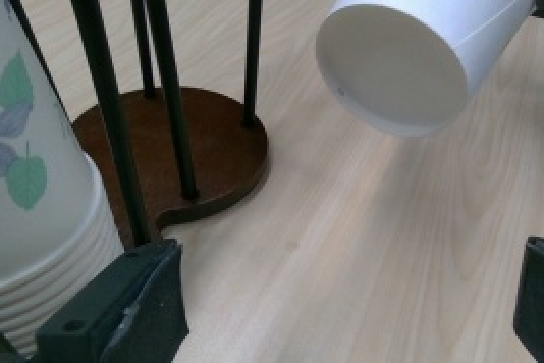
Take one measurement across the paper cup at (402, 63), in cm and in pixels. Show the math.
Actual size ≈ 5.7 cm
Edge pixels: (318, 63), (492, 63)
Apparent size = 492 - 318 = 174 px
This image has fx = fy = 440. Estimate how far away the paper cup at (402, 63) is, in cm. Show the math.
Distance = focal length * actual size / apparent size = 440 * 5.7 / 174 = 14.4 cm
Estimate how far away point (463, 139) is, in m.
0.286
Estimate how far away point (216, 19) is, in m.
0.368
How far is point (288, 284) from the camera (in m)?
0.197
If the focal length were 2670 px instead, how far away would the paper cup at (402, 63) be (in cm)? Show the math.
Distance = focal length * actual size / apparent size = 2670 * 5.7 / 174 = 87.5 cm
